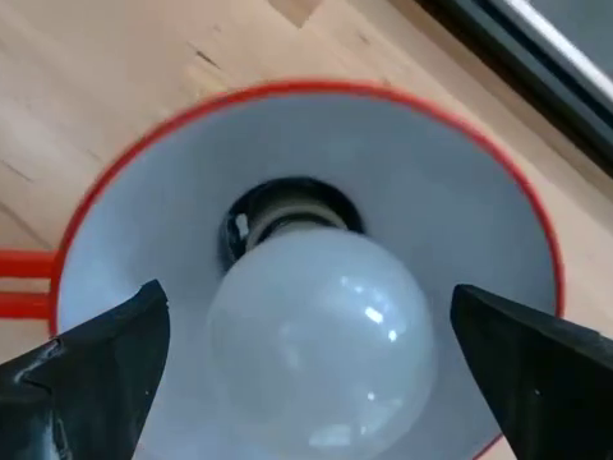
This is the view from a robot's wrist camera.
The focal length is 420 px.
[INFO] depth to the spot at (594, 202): 0.26 metres
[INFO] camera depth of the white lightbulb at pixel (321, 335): 0.10 metres
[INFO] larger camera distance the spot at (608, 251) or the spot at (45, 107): the spot at (608, 251)
